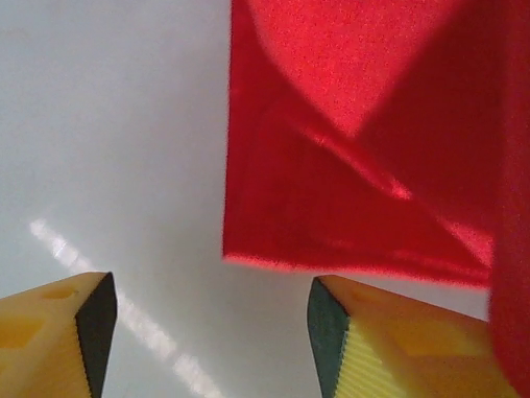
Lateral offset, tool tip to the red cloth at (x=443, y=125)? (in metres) 0.067 m to the right
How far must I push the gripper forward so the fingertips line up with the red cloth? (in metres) 0.041 m
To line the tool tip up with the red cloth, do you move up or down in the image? Up
